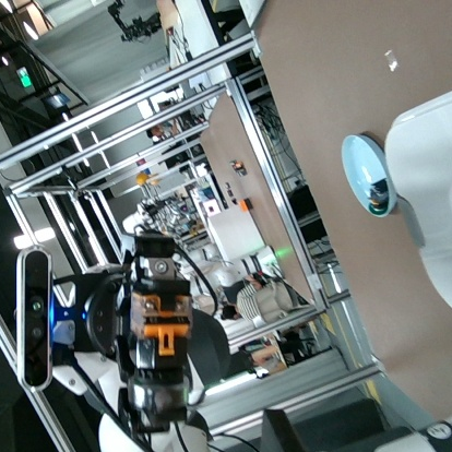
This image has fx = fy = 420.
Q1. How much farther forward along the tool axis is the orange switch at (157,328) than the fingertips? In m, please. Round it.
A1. approx. 0.07 meters

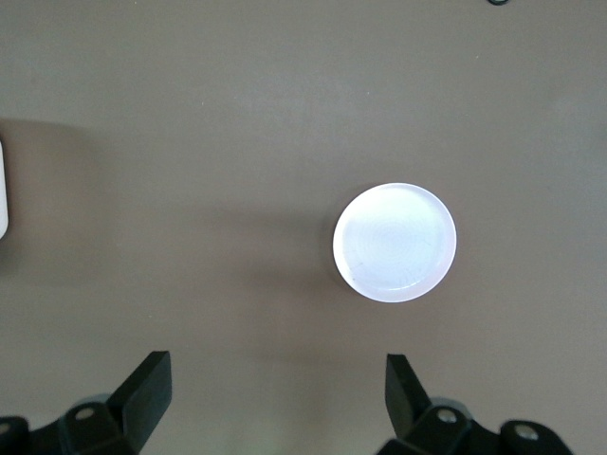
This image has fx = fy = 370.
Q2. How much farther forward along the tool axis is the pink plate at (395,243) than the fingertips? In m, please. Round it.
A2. approx. 0.40 meters

